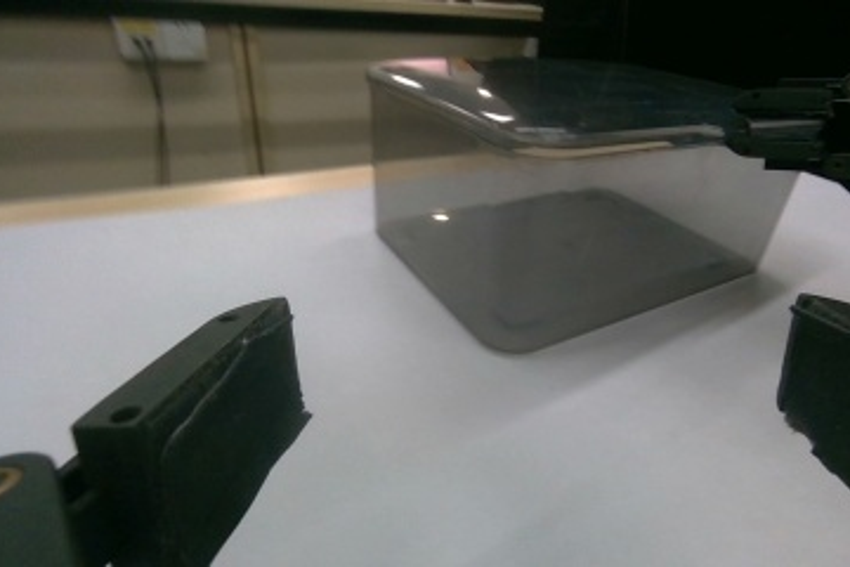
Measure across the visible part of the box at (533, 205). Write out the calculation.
Physical span ≈ 24.9 cm
Edges: (376, 205), (782, 205)
Apparent span = 782 - 376 = 406 px
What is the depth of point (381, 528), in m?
0.17
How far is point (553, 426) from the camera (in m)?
0.21
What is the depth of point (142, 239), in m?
0.30
